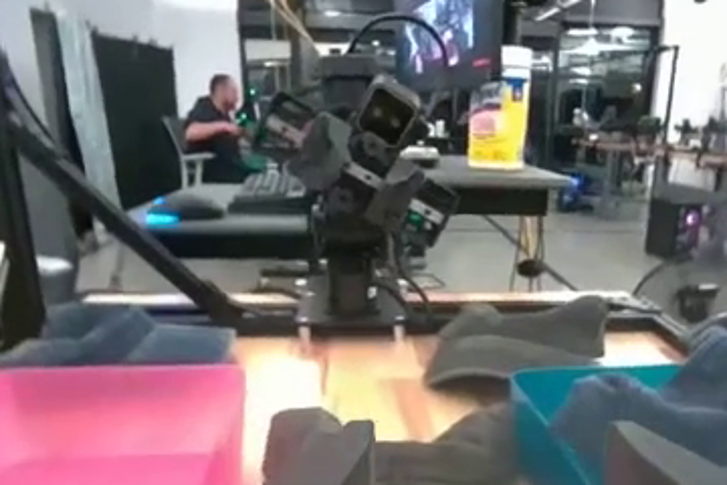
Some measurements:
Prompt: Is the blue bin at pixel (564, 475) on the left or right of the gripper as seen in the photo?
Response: right

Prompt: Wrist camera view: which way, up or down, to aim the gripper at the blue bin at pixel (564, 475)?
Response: down

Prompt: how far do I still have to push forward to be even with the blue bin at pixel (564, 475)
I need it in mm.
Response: 230

